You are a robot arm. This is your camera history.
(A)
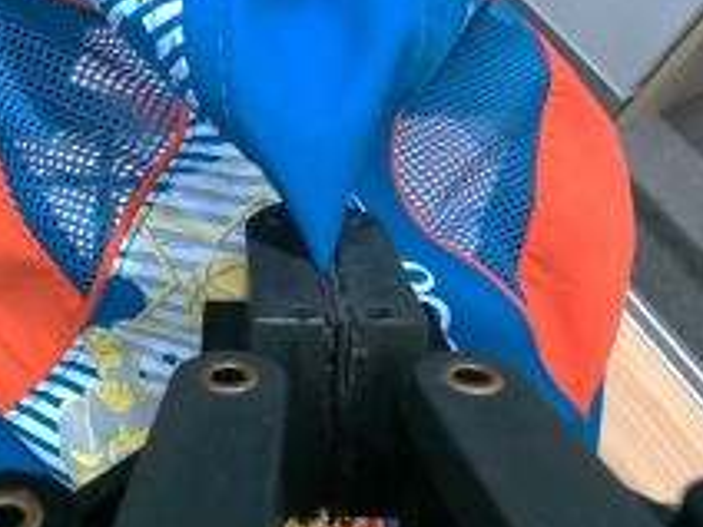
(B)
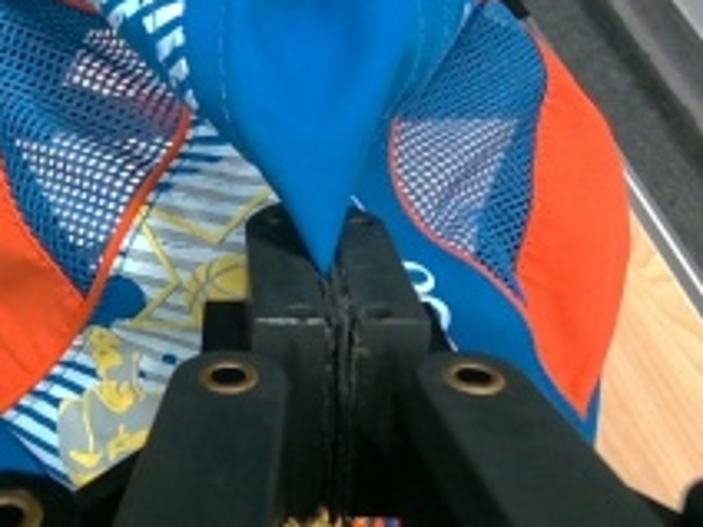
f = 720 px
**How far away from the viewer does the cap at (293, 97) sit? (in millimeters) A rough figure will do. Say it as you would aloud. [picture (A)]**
One hundred four millimetres

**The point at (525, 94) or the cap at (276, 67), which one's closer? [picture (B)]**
The cap at (276, 67)

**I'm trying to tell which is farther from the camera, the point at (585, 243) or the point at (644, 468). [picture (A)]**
The point at (644, 468)

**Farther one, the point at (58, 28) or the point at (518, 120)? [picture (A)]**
The point at (518, 120)

